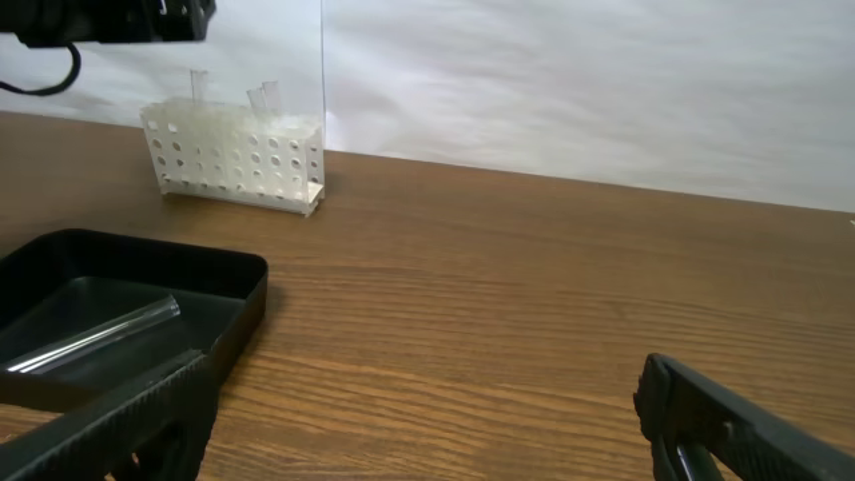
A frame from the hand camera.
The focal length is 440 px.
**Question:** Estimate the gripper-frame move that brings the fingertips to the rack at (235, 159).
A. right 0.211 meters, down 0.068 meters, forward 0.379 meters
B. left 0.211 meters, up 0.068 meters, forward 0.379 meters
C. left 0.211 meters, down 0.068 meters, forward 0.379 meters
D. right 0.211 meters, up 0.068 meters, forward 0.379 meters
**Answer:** C

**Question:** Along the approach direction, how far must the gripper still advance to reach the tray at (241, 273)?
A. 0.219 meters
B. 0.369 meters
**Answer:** A

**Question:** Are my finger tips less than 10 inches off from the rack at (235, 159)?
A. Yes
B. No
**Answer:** B

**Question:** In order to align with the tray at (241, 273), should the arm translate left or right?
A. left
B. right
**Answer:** A

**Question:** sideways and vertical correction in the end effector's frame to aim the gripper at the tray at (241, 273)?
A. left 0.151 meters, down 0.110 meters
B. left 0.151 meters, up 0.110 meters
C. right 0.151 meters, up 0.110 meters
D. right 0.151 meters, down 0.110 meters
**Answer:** A

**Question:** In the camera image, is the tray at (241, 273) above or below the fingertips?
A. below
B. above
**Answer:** B

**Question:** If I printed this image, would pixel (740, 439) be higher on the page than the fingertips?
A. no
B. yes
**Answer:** A

